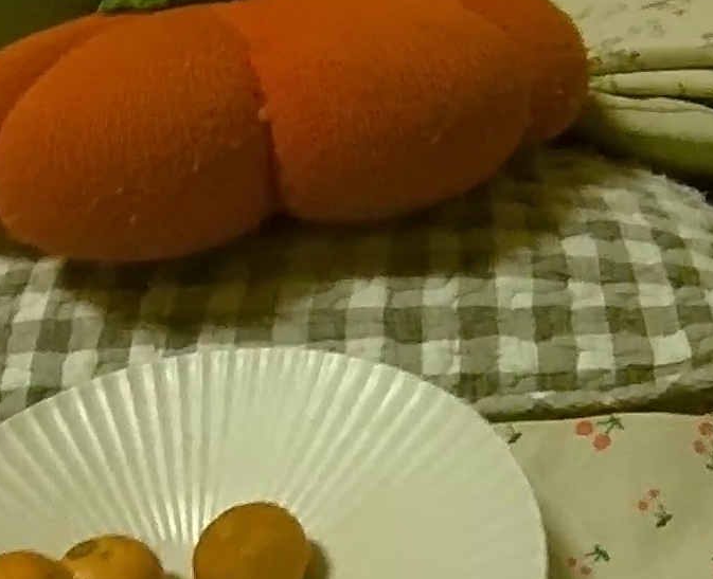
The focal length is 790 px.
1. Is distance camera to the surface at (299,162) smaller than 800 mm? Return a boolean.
true
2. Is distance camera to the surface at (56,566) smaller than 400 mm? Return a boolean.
true
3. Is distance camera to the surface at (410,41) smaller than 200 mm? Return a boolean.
false
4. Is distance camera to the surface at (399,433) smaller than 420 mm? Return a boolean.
true
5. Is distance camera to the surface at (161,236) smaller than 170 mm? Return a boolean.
false
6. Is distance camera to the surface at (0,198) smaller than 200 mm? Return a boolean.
false
